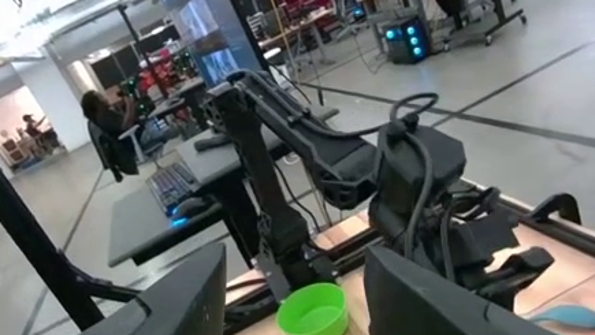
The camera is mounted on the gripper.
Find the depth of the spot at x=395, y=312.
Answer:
Estimated at 0.09 metres.
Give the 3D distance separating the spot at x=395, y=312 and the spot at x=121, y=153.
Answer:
Straight line: 4.68 metres.
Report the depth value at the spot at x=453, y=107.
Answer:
The spot at x=453, y=107 sits about 3.85 metres away.
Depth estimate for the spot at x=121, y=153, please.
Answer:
Estimated at 4.39 metres.
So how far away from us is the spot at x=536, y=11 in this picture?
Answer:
The depth is 5.16 metres.
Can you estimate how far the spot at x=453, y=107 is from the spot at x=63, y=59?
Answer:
4.24 metres or so.
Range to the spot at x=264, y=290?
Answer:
About 0.86 metres.
